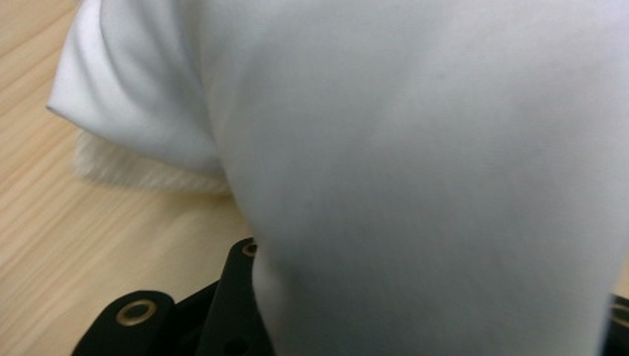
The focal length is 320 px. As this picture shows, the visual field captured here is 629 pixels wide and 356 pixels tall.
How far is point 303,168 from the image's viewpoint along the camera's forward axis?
0.06m

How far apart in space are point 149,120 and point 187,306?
2.49 inches

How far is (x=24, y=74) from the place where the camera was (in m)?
0.15

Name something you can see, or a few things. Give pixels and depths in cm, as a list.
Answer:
- cloth (414, 149): 5.6 cm

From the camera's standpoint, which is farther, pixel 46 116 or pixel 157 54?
pixel 46 116

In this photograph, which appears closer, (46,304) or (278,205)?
(278,205)

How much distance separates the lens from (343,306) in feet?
0.20

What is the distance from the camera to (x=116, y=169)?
0.468 ft

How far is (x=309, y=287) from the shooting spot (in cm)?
6.3

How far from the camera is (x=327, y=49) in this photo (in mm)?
64

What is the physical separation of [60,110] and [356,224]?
0.11m

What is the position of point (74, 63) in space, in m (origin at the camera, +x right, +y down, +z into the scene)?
(-0.081, -0.039, 0.108)

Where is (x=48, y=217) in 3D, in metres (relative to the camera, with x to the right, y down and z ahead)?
(-0.113, 0.016, 0.135)

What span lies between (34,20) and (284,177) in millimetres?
182

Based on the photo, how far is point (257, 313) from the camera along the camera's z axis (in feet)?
0.21

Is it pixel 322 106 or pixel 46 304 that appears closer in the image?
pixel 322 106

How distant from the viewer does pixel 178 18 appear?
0.304ft
